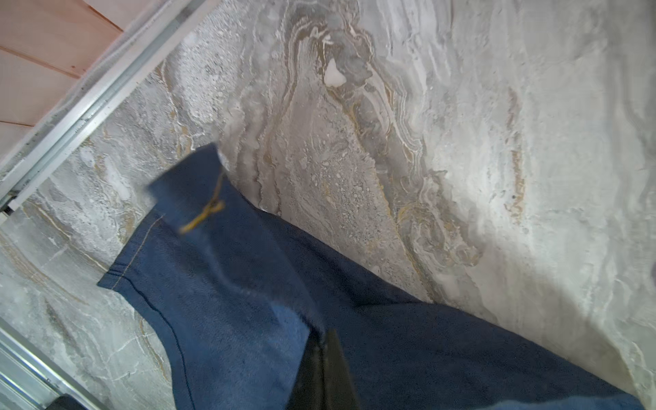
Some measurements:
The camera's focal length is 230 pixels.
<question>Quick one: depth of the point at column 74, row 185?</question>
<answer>214 mm.</answer>
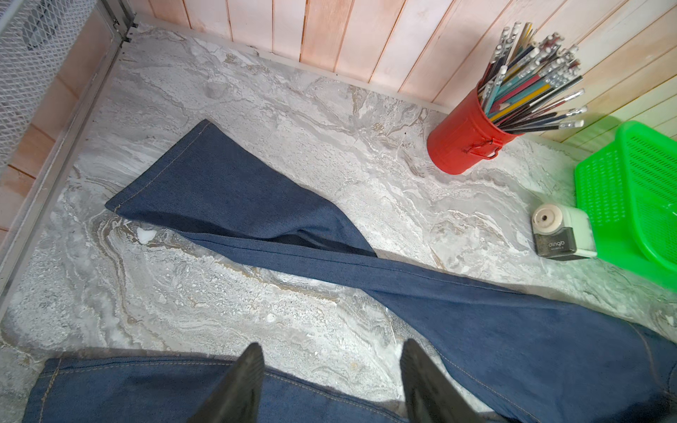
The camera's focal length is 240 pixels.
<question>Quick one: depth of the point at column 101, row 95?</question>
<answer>322 mm.</answer>
